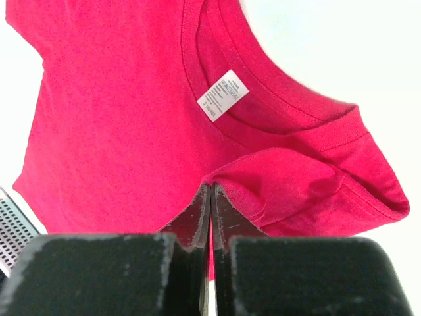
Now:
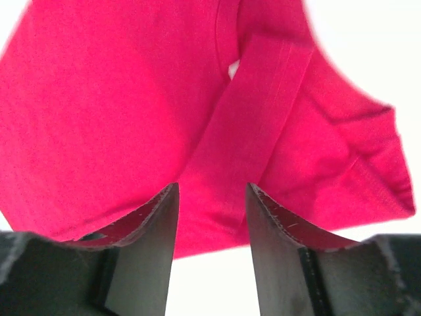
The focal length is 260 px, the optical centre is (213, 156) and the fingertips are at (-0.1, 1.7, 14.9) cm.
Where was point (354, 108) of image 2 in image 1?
[321, 114]
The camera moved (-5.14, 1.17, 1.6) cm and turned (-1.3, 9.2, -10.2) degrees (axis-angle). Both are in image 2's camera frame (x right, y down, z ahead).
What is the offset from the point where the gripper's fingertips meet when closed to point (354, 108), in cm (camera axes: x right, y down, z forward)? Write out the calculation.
Same point in image 1: (321, 114)
Lens distortion: small
Without the rotation = (321, 114) rotated by (1.3, -9.2, 10.2) degrees = (281, 126)
Disparity in x = 281 - 354 = -73 px
Pixels from centre = 281 - 213 = 68 px
Depth = (focal length * move right - pixels from centre * move ahead) / disparity = (260 * (-5.14) - 68 * 1.6) / (-73) = (-1336.4 - 108.8) / (-73) = -1445.2 / (-73) = 19.8 cm
Right of the camera = (x - centre x) * depth / focal length = (354 - 213) * 19.8 / 260 = 10.7 cm
Down from the camera = (y - centre y) * depth / focal length = (108 - 156) * 19.8 / 260 = -3.7 cm
From the fingertips = (right, down, depth) - fingertips = (10.7, -3.7, 19.8) - (-0.1, 1.7, 14.9) = (10.8, -5.4, 4.9) cm
Between the fingers? no
